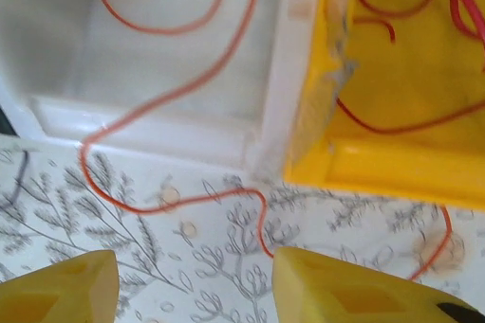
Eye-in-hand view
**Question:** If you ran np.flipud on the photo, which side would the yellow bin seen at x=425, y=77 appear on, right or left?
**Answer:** right

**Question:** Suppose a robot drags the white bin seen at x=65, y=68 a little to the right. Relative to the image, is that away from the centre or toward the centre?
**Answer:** toward the centre

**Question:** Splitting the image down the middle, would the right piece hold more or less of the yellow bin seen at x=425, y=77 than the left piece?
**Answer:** more

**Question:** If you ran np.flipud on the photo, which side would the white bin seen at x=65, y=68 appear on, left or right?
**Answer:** left

